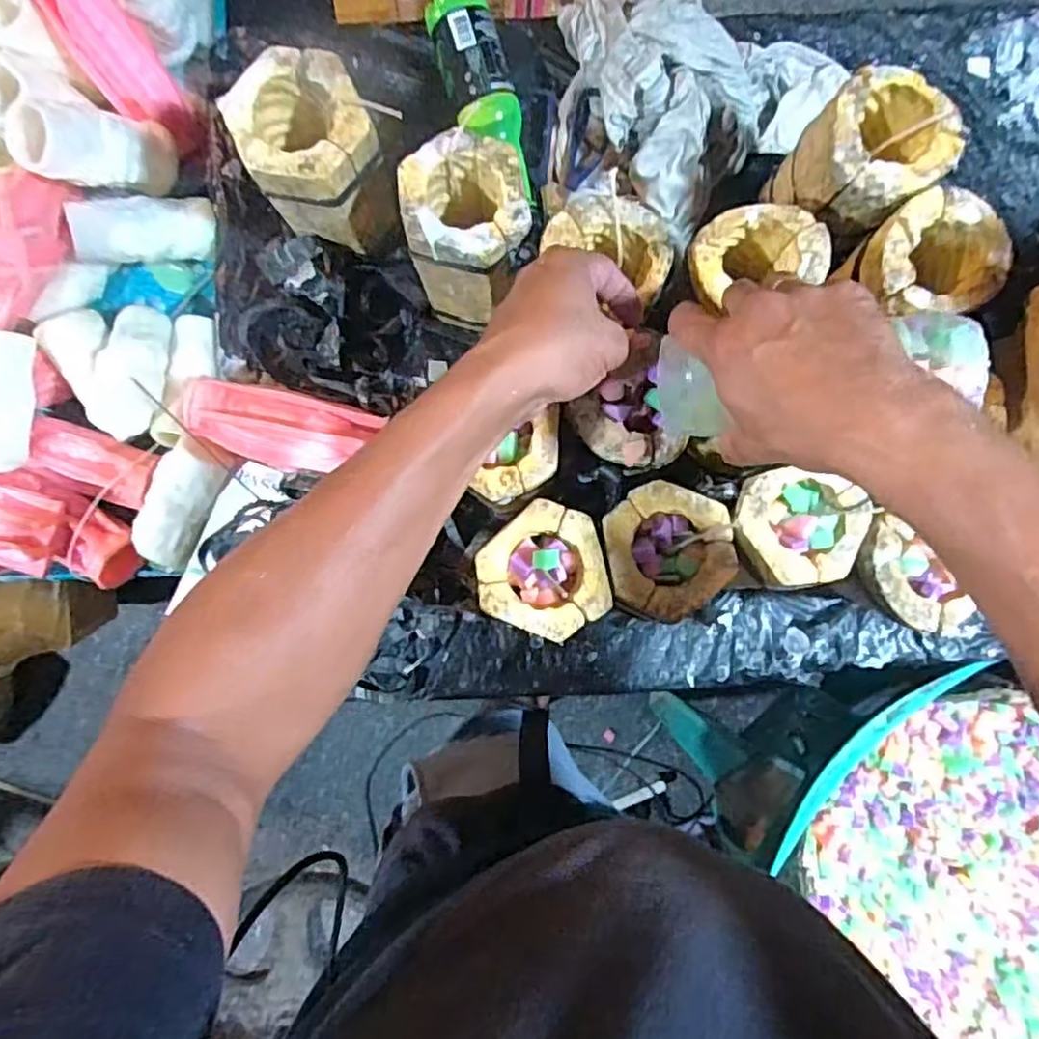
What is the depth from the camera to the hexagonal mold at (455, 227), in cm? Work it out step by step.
Opposite edges: (445, 130), (486, 324)
True size across the view ≈ 15.2 cm
Apparent size = √((486 - 445)² + (324 - 130)²) = 198 px
Focal length ≈ 680 px
Depth = focal length · true size / apparent size = 680 · 15.2 / 198 = 52.2 cm
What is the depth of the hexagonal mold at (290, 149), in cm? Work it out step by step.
Opposite edges: (258, 55), (366, 250)
True size across the view ≈ 16.7 cm
Apparent size = √((366 - 258)² + (250 - 55)²) = 223 px
Depth = focal length · true size / apparent size = 680 · 16.7 / 223 = 50.9 cm
